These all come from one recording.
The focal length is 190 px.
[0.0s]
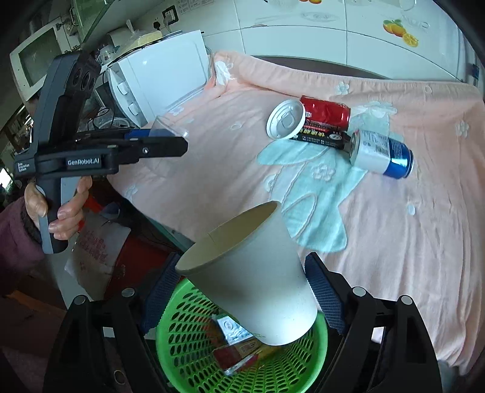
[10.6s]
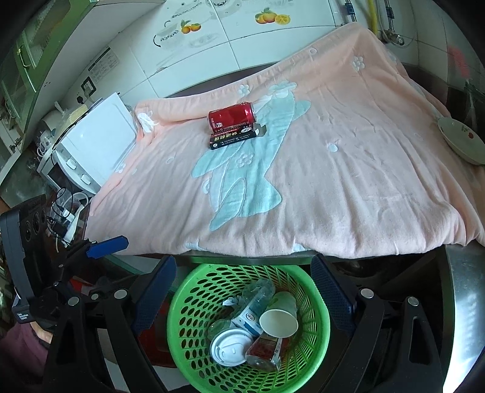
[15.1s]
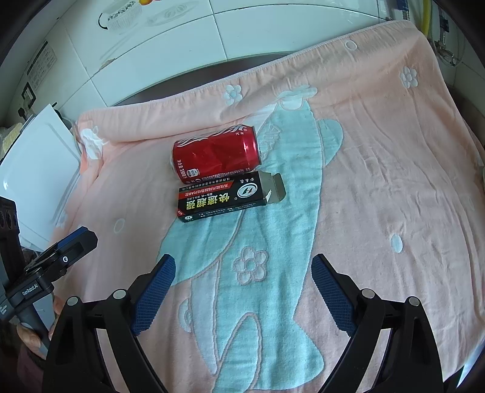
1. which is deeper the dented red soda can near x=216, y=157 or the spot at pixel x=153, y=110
spot at pixel x=153, y=110
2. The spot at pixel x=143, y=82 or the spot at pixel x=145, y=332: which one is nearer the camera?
spot at pixel x=145, y=332
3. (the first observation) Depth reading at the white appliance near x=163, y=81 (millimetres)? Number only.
406
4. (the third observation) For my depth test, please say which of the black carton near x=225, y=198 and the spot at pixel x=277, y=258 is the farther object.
black carton near x=225, y=198
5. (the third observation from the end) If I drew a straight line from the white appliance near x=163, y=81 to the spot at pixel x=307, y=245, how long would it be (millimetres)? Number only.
534
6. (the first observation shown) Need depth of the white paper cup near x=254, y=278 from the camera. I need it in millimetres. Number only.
82
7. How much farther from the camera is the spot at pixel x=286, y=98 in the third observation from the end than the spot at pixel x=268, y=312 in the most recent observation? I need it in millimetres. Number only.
296
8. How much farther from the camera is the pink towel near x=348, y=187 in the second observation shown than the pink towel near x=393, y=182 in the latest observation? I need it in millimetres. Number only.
49
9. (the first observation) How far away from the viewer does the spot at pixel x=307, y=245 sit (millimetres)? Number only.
218
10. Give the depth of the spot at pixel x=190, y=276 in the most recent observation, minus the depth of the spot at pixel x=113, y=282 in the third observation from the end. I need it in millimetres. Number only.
-280
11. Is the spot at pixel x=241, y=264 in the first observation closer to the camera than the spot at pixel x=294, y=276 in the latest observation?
yes
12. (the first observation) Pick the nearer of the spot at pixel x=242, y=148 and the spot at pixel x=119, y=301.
spot at pixel x=119, y=301
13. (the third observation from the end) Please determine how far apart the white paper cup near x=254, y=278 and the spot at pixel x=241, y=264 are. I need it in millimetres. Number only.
11
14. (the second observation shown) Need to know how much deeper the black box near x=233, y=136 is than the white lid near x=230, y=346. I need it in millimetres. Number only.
107
